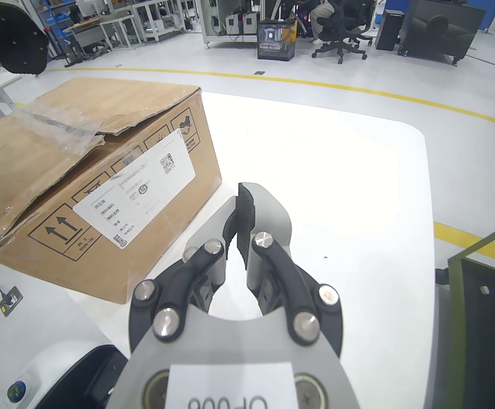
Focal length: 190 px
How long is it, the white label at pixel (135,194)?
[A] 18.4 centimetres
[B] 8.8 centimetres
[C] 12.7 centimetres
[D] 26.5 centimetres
C
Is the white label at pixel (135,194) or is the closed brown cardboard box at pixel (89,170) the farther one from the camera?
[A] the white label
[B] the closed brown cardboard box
A
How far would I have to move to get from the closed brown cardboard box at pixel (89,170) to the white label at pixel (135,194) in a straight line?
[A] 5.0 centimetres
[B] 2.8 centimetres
A
